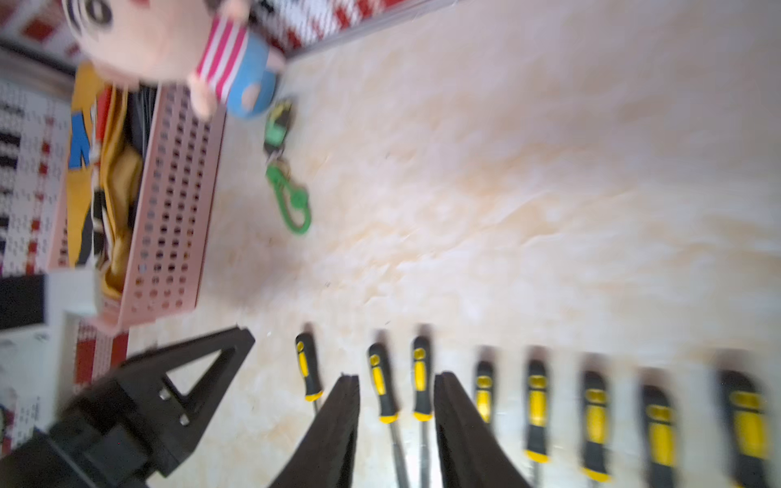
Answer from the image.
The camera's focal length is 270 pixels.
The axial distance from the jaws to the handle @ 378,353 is 113 mm.
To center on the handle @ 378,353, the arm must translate left.
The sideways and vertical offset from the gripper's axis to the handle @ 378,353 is 13 mm left and 104 mm down.
